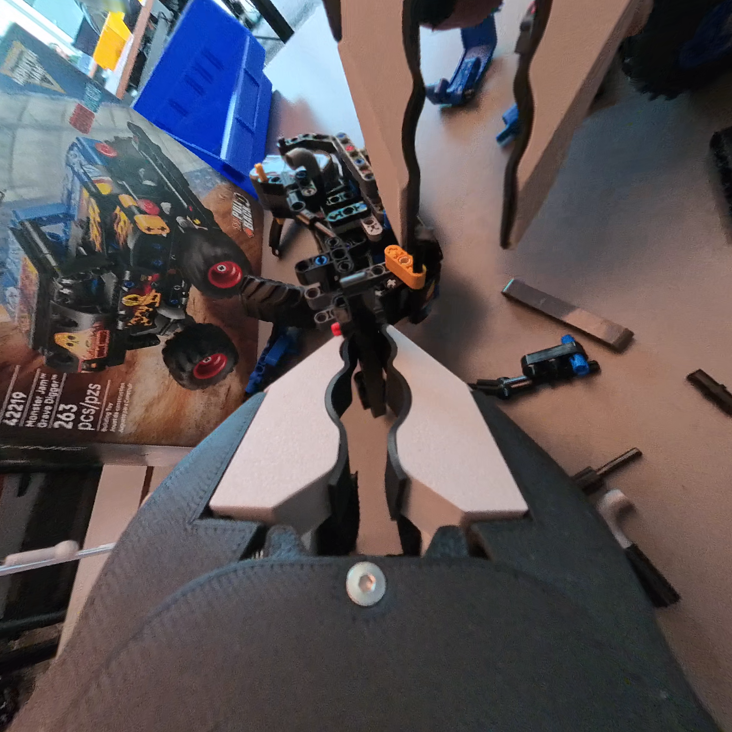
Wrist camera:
Find out if the surface at [719, 39] is farther than 0.08 m from the camera
1. No
2. Yes
2
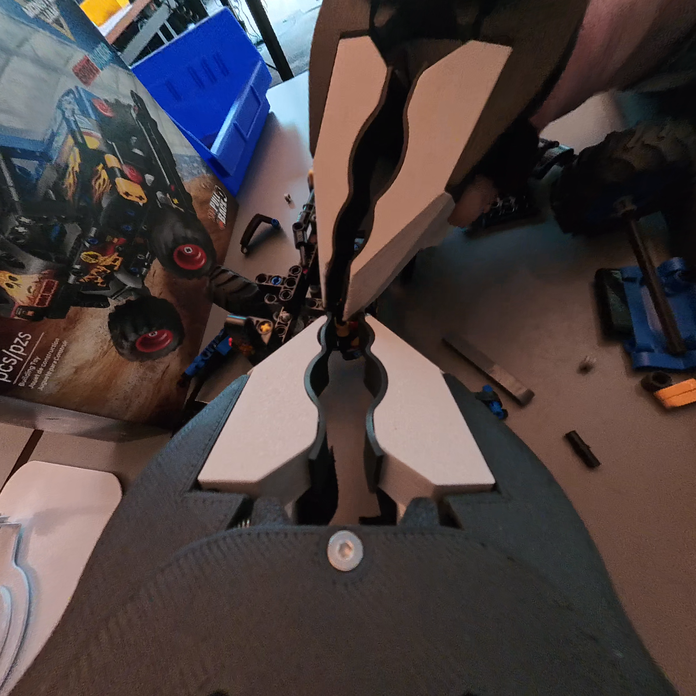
Find out if the surface at [435, 98] is farther than 0.04 m from the camera
1. Yes
2. No
1
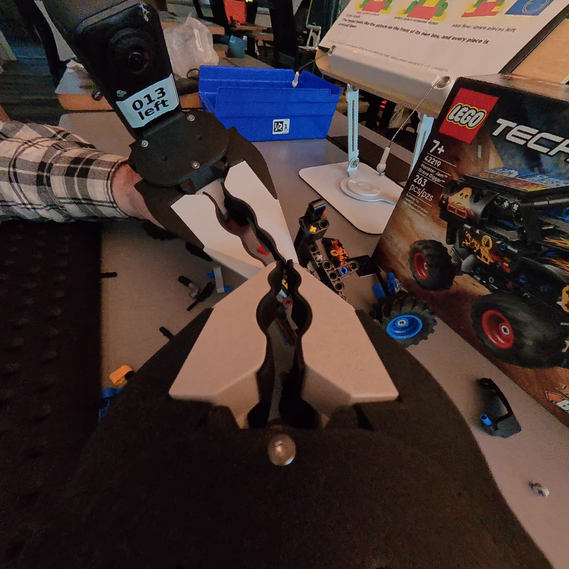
Find out if the surface at [324, 219] is farther than 0.07 m from the camera
1. Yes
2. No
1
